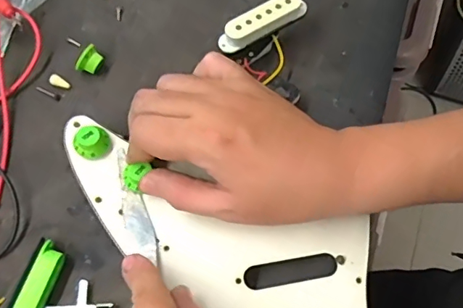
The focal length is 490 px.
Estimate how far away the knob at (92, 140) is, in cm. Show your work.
Opposite edges: (72, 142), (112, 142)
Real size ≈ 2.8 cm
Size in pixels = 112 - 72 = 40 px
Depth = focal length * real size / size in pixels = 490 * 2.8 / 40 = 34.3 cm
